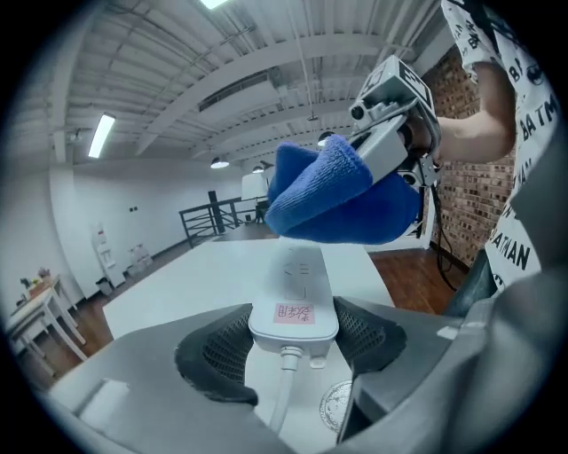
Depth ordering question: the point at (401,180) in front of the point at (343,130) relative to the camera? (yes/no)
Yes
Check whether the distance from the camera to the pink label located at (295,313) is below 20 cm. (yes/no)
Yes
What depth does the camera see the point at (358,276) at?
28.2 cm
